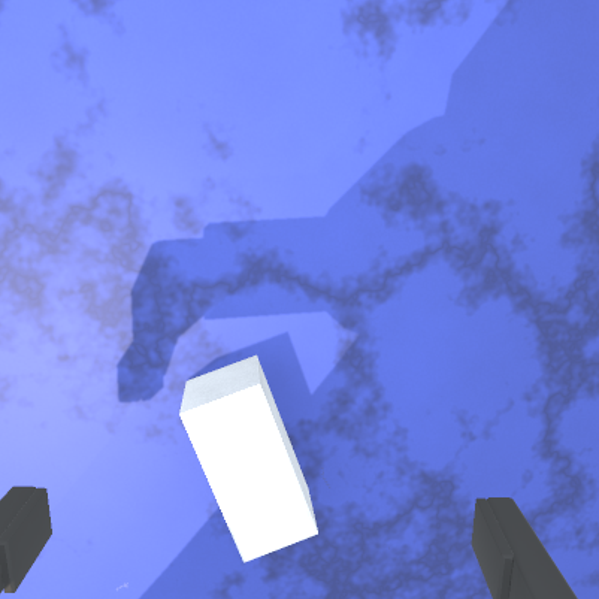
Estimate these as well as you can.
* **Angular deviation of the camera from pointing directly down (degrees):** 17
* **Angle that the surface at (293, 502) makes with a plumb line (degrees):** 89
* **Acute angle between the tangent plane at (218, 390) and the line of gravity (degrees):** 0
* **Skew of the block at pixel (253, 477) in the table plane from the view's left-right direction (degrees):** 71
